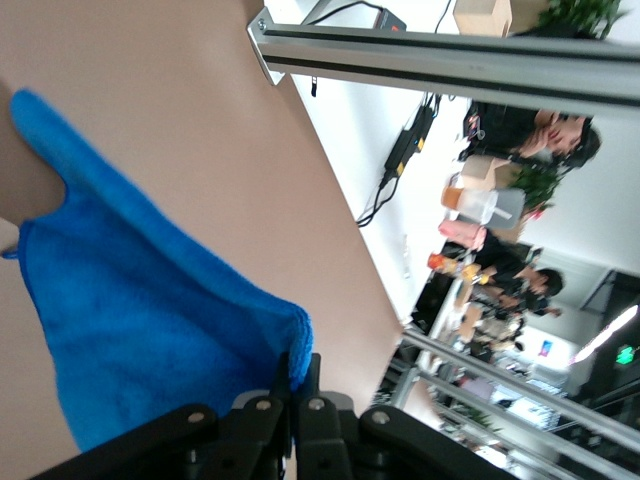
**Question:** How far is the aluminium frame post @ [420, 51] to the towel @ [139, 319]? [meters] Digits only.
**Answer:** 0.306

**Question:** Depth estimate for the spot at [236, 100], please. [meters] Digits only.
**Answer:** 0.455

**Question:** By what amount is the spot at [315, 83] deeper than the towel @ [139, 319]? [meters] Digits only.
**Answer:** 0.370

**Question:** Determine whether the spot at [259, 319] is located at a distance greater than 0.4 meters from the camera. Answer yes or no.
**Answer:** No.

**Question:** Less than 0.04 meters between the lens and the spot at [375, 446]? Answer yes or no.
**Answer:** No.

